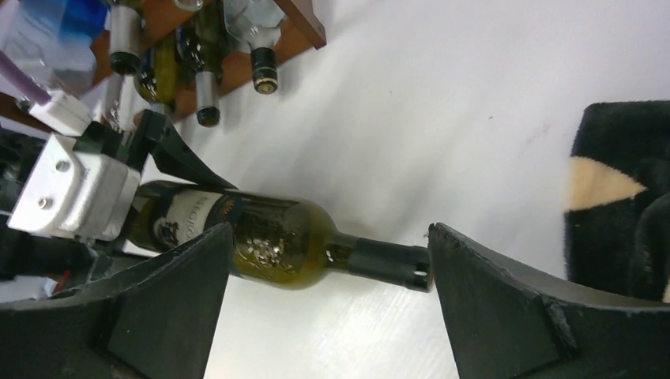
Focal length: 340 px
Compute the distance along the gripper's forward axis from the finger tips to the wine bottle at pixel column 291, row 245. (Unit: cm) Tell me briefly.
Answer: 4.3 cm forward.
